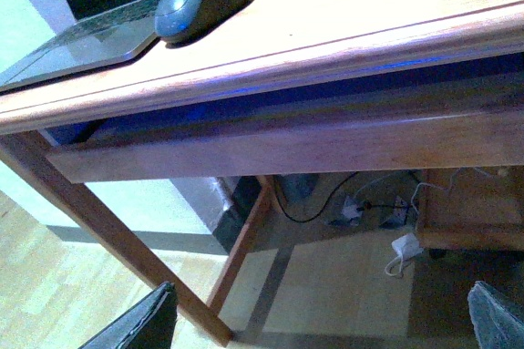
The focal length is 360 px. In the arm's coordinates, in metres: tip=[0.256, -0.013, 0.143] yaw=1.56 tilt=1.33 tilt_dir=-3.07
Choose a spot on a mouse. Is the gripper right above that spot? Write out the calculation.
Mouse: pixel (196, 10)
Going straight down, the gripper lands at: (333, 323)
Error right in the image ≈ -0.086 m
Error up in the image ≈ 0.278 m
Image right, in the arm's axes = (cos(yaw), sin(yaw)) = (cos(1.56), sin(1.56)) = (0.011, 1.000)
Image up, in the arm's axes = (-sin(yaw), cos(yaw)) = (-1.000, 0.011)
Move = error right · image right + error up · image up = -0.086 · (0.011, 1.000) + 0.278 · (-1.000, 0.011) = (-0.279, -0.083) m
Goal = tip + move = (0.256, -0.013) + (-0.279, -0.083) = (-0.023, -0.096) m
Distance to move = √((-0.279)² + (-0.083)²) = 0.291 m
Lined up (within 0.02 m)? 0.291 ≥ 0.02, so no
